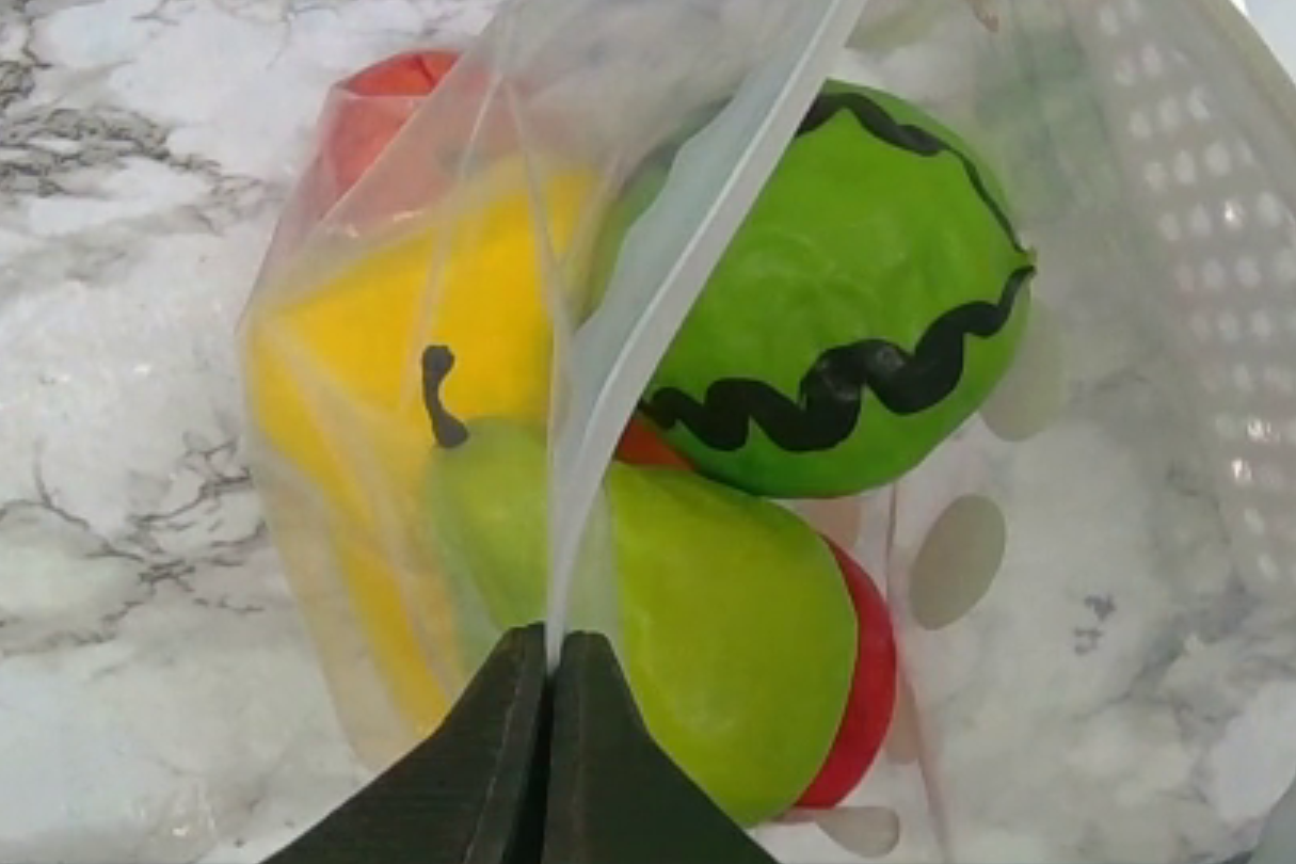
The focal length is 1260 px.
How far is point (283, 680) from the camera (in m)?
0.35
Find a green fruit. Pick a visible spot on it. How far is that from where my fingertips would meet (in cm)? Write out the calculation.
Where the fingertips would meet: at (558, 658), depth ≈ 14.9 cm
Green fruit: at (856, 321), depth ≈ 21.0 cm
Forward = object depth − fingertip depth = 21.0 − 14.9 = 6.1 cm
Right of the fingertips ≈ 4.7 cm
Down from the fingertips ≈ -4.9 cm
Straight-line distance = √(forward² + right² + down²) = √(6.1² + 4.7² + (-4.9)²) = 9.1 cm
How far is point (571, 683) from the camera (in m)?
0.12
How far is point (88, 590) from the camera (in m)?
0.34
